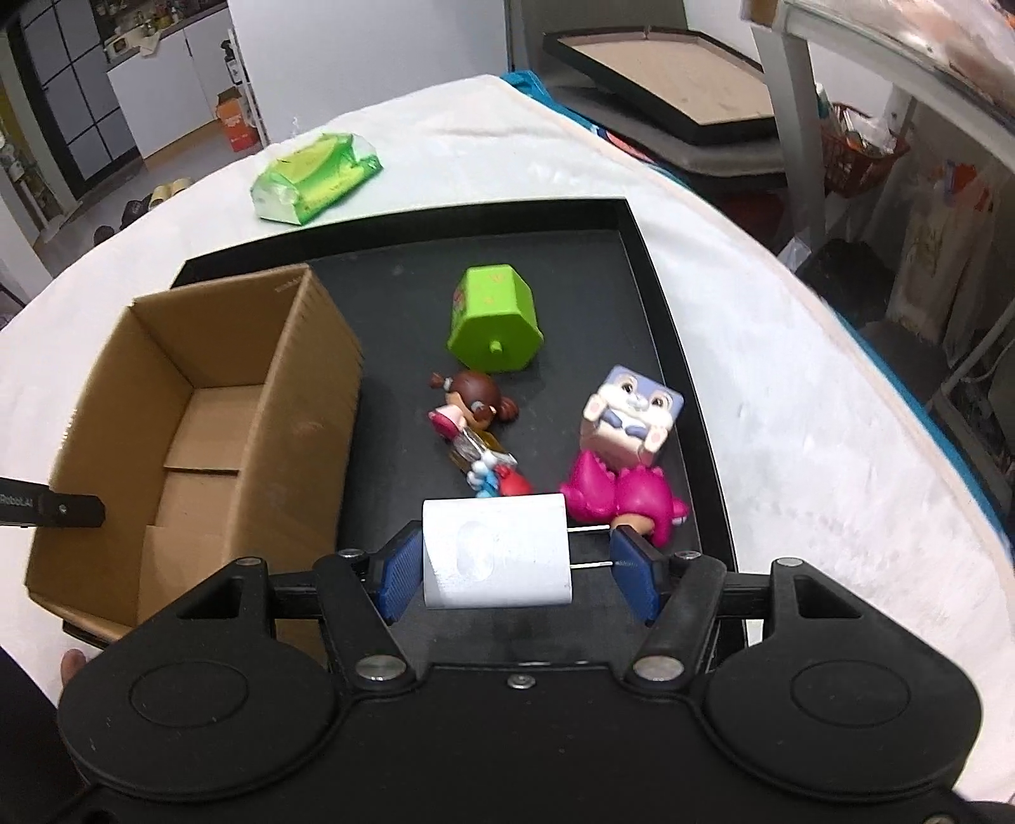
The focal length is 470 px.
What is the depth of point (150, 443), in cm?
25.0
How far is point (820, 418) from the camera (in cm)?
27.4
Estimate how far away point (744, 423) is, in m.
0.28
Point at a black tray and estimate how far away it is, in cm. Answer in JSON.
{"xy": [667, 317], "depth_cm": 28.8}
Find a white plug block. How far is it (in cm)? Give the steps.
Position in the image: (498, 551)
Opposite edges: (493, 497), (499, 606)
Apparent size = √((499 - 493)² + (606 - 497)²) = 109 px
Real size ≈ 3.1 cm
Depth = focal length · real size / apparent size = 470 · 3.1 / 109 = 13.4 cm
